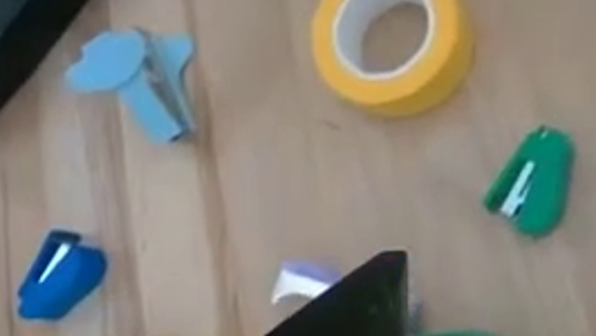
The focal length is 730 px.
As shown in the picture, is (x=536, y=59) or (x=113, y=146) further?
(x=113, y=146)

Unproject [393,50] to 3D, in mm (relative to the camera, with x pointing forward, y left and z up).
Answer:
(302, -40, 49)

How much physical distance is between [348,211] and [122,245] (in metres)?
0.112

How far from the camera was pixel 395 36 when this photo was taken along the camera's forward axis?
303mm

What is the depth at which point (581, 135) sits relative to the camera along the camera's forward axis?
0.259m

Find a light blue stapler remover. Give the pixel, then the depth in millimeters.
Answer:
(144, 81), 321 millimeters

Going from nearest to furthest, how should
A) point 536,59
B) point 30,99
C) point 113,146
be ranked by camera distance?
1. point 536,59
2. point 113,146
3. point 30,99

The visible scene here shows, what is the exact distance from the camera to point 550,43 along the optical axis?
27.1 centimetres

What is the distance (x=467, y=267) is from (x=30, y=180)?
0.224m

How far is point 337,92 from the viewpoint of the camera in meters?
0.313

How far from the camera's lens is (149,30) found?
36.8 cm

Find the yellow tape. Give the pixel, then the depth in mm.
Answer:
[390, 32], 304 mm

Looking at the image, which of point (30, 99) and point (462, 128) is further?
point (30, 99)

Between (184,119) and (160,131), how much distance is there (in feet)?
0.042

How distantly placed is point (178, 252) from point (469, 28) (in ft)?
0.525

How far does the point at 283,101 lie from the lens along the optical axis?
0.325 meters

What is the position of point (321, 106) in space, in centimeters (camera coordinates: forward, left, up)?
(31.5, -1.1, 2.6)

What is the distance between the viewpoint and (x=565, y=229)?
0.256 m

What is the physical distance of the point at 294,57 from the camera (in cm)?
32.6
